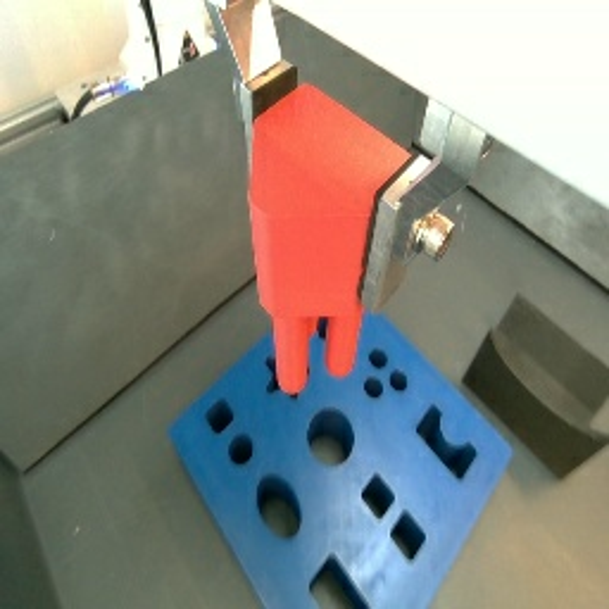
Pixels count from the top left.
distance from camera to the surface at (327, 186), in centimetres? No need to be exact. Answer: 12 centimetres
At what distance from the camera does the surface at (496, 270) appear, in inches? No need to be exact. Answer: 20 inches
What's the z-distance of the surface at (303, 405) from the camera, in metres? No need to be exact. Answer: 0.36 metres
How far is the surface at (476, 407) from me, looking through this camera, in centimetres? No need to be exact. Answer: 41 centimetres
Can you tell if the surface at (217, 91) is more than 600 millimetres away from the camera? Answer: No
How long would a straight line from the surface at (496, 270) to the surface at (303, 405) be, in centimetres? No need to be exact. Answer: 33 centimetres
